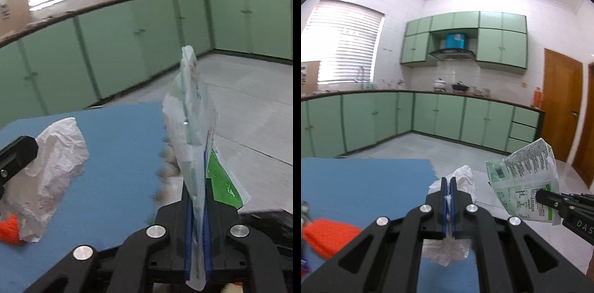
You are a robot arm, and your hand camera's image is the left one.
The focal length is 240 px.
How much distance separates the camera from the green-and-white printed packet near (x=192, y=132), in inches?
3.7 inches
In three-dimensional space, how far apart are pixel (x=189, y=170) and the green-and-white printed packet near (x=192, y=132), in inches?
0.6 inches
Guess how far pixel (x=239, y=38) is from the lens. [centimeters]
199.5 centimeters
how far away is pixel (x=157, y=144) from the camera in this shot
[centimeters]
38.1 centimeters
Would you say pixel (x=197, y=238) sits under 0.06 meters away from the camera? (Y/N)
N
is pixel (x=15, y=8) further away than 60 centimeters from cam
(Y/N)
Y
